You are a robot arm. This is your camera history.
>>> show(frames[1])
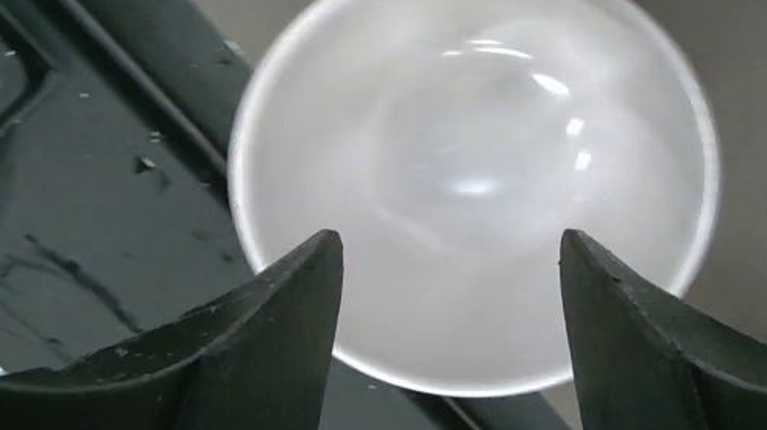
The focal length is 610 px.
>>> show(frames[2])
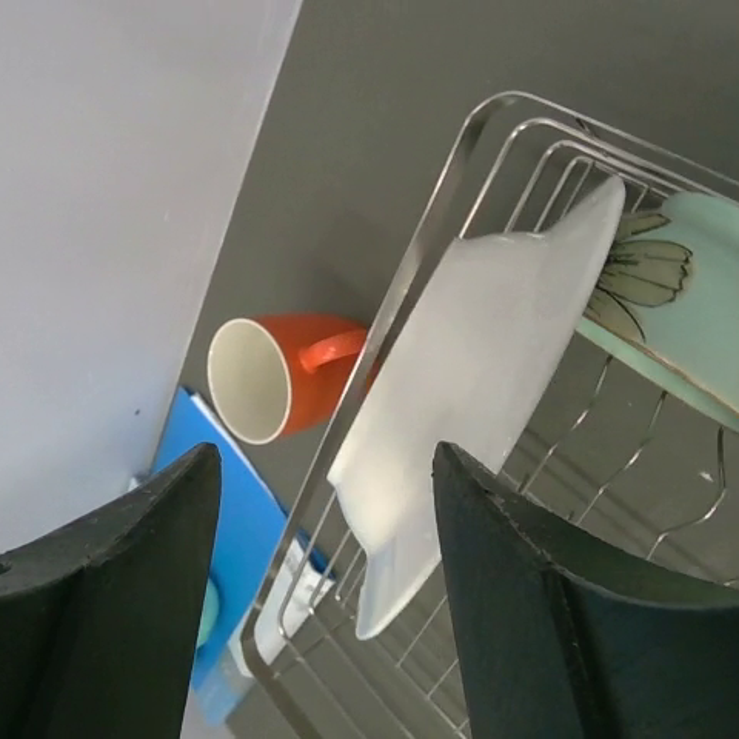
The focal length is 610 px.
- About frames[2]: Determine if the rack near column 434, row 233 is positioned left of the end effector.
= Nope.
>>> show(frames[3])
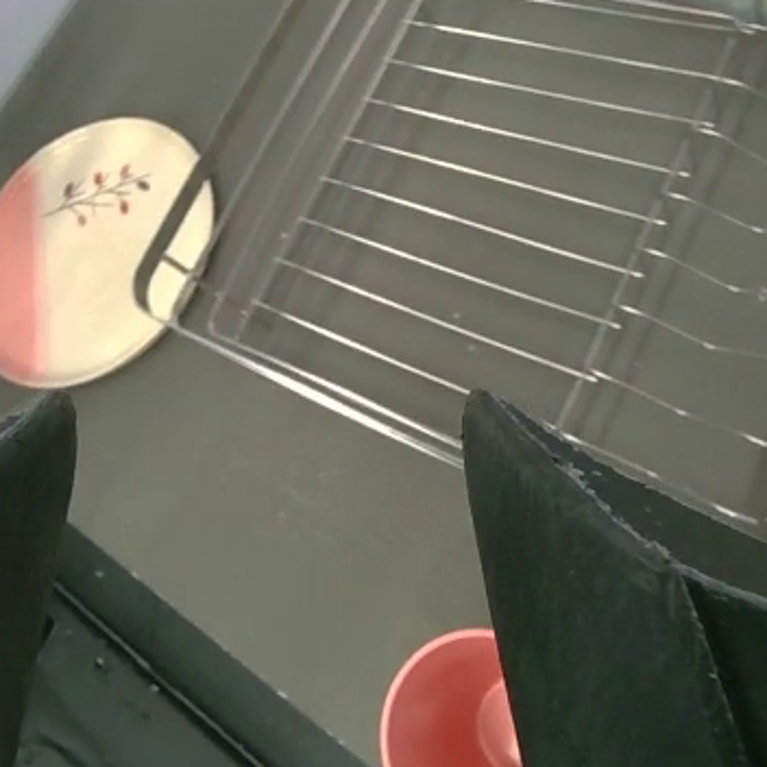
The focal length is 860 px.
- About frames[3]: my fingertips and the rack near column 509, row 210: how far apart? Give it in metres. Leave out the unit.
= 0.380
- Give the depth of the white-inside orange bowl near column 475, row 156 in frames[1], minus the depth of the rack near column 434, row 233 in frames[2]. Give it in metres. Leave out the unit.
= -0.186
